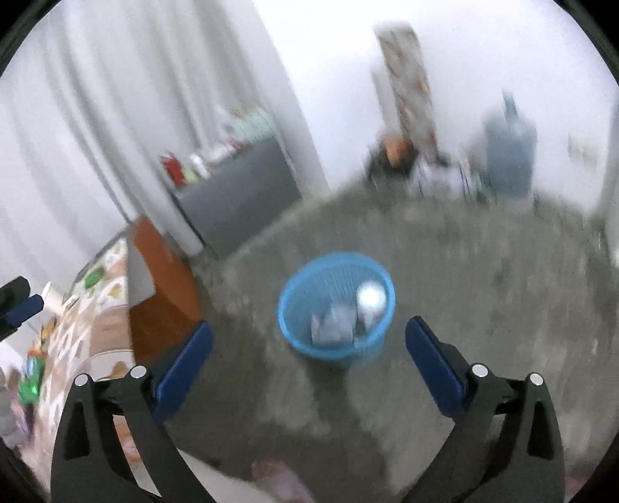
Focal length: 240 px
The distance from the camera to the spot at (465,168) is 871 mm.
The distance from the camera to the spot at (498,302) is 527 mm.
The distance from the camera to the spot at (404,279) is 726 mm.
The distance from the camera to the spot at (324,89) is 984 mm.
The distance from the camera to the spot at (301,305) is 580 mm.
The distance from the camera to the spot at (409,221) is 909 mm.
